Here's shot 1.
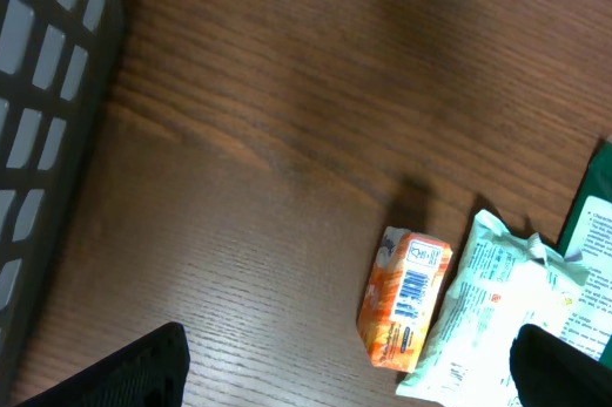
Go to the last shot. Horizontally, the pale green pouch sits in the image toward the right.
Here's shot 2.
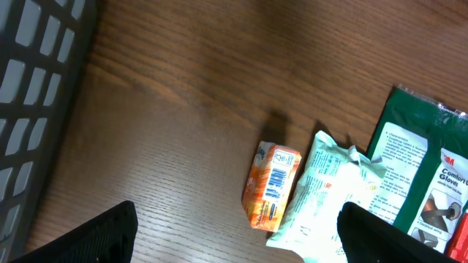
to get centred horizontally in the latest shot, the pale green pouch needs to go left.
